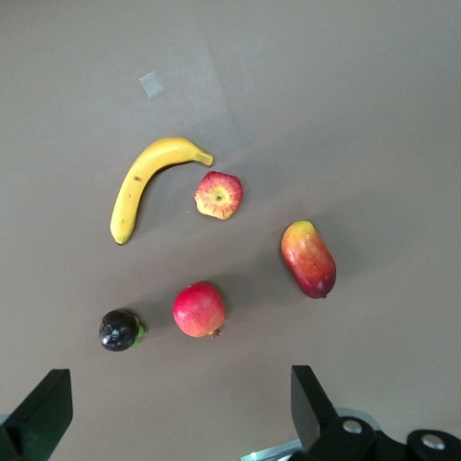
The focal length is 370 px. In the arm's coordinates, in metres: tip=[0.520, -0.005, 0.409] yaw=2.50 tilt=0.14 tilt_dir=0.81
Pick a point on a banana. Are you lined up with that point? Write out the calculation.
Banana: pixel (169, 151)
Where the gripper would land: (204, 215)
Offset right in the image ≈ -0.046 m
Offset up in the image ≈ 0.097 m
Image right, in the arm's axes = (cos(yaw), sin(yaw)) = (cos(2.50), sin(2.50)) = (-0.801, 0.598)
Image up, in the arm's axes = (-sin(yaw), cos(yaw)) = (-0.598, -0.801)
Move = offset right × image right + offset up × image up = -0.046 × (-0.801, 0.598) + 0.097 × (-0.598, -0.801) = (-0.021, -0.105) m
New position = tip + move = (0.520, -0.005) + (-0.021, -0.105) = (0.499, -0.110) m
Distance to move = √((-0.021)² + (-0.105)²) = 0.107 m
Lined up (within 0.02 m)? 0.107 ≥ 0.02, so no
